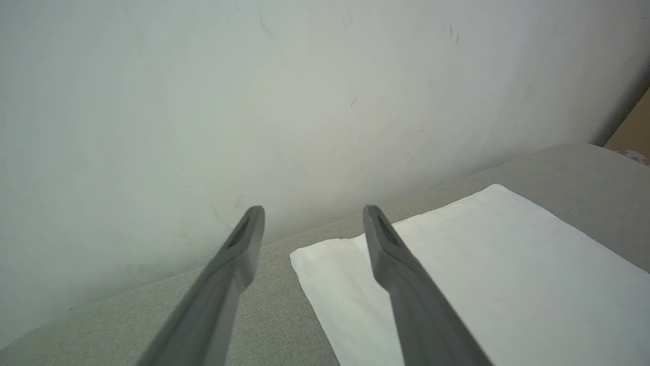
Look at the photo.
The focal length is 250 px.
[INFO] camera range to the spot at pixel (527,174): 436 mm
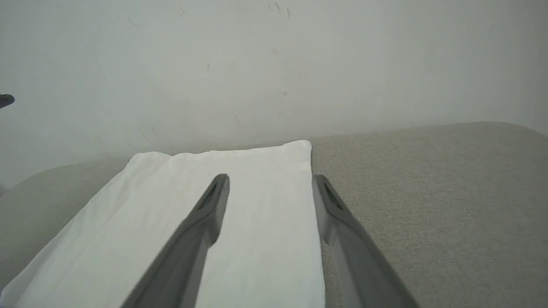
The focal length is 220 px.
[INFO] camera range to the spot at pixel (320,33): 401 mm
